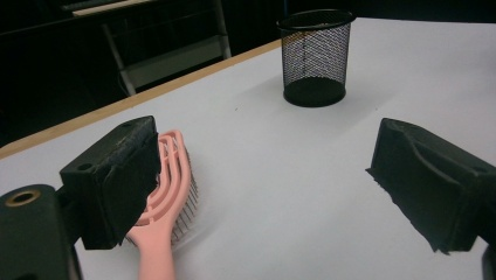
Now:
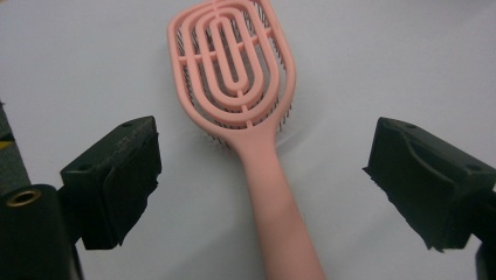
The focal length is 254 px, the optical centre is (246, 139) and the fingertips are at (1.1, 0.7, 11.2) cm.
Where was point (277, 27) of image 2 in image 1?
[181, 149]
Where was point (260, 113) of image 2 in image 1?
[160, 211]
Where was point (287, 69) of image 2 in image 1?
[182, 176]
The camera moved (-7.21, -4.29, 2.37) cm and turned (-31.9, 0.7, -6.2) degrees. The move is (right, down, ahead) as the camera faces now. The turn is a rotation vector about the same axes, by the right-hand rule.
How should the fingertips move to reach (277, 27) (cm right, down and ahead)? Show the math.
In image 1: (181, 149)
Lens distortion: small
Corrected for the turn = (181, 149) rotated by (31.9, -0.7, 6.2) degrees = (175, -15)
Disparity in x = 175 − 277 = -102 px
Pixels from centre = 175 − 246 = -71 px
Depth = (focal length × move right − pixels from centre × move ahead) / disparity = (254 × (-7.21) − (-71) × 2.37) / (-102) = (-1831.34 − (-168.27)) / (-102) = -1663.07 / (-102) = 16.3 cm
Right of the camera = (x − centre x) × depth / focal length = (277 − 246) × 16.3 / 254 = 2.0 cm
Down from the camera = (y − centre y) × depth / focal length = (27 − 139) × 16.3 / 254 = -7.2 cm
From the fingertips = (right, down, depth) − fingertips = (2.0, -7.2, 16.3) − (1.1, 0.7, 11.2) = (0.9, -7.9, 5.1) cm
Would the fingertips close on that exact spot? no
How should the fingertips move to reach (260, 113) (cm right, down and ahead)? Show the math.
In image 1: (160, 211)
Lens distortion: small
Corrected for the turn = (160, 211) rotated by (31.9, -0.7, 6.2) degrees = (156, 56)
Disparity in x = 156 − 260 = -104 px
Pixels from centre = 156 − 246 = -90 px
Depth = (focal length × move right − pixels from centre × move ahead) / disparity = (254 × (-7.21) − (-90) × 2.37) / (-104) = (-1831.34 − (-213.3)) / (-104) = -1618.04 / (-104) = 15.6 cm
Right of the camera = (x − centre x) × depth / focal length = (260 − 246) × 15.6 / 254 = 0.9 cm
Down from the camera = (y − centre y) × depth / focal length = (113 − 139) × 15.6 / 254 = -1.6 cm
From the fingertips = (right, down, depth) − fingertips = (0.9, -1.6, 15.6) − (1.1, 0.7, 11.2) = (-0.2, -2.3, 4.4) cm
Would the fingertips close on that exact spot? no
